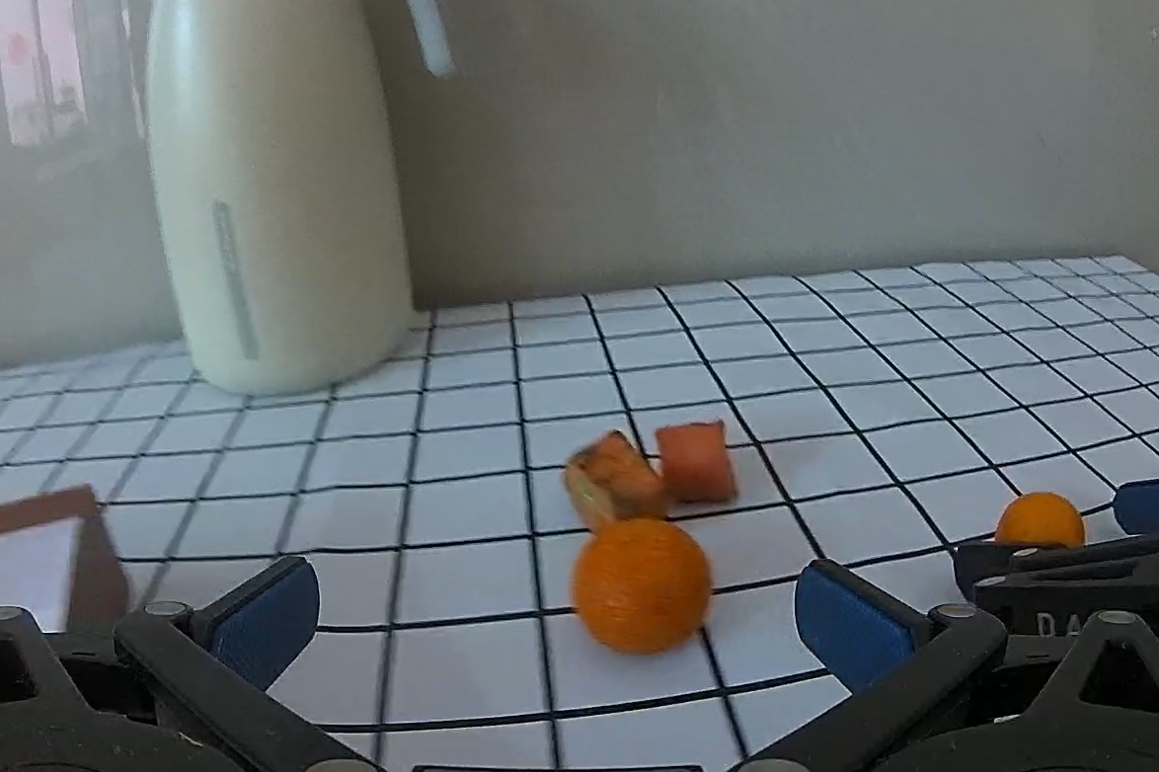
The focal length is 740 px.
**Question:** Would the dimpled mandarin located at (644, 580) need a longer hook than the cream thermos jug to pull it in to the camera?
**Answer:** No

**Question:** If the camera may only move in a straight line, which of the cream thermos jug or the dimpled mandarin located at (644, 580) is the longer trip to bump?
**Answer:** The cream thermos jug

**Question:** To retreat from the cream thermos jug, should a gripper at the image's centre head right or left in the picture?
**Answer:** Right

**Question:** If the image were flipped left-to-right, on which side of the cream thermos jug would the dimpled mandarin located at (644, 580) be, left or right?
**Answer:** Left

